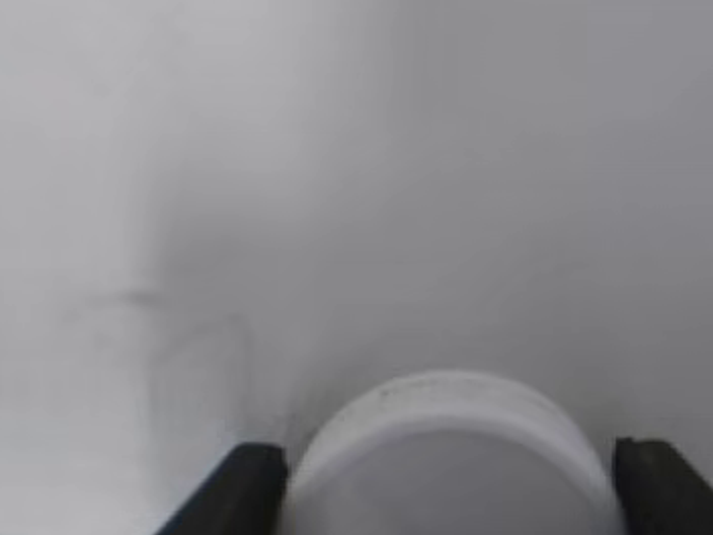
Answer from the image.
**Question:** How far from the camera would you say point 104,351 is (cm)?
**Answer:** ~12.5 centimeters.

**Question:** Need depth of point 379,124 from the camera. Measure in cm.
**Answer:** ~11.5 centimeters.

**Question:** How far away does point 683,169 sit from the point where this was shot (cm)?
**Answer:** ~11.2 centimeters.

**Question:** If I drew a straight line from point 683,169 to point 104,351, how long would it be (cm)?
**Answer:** ~7.3 centimeters.

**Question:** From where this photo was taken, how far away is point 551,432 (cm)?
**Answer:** ~10.2 centimeters.

